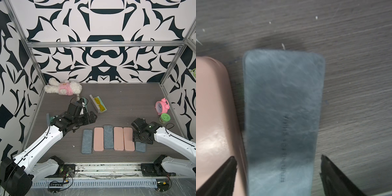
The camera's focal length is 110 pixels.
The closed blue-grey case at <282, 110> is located 4.3 centimeters from the end effector's fingertips.
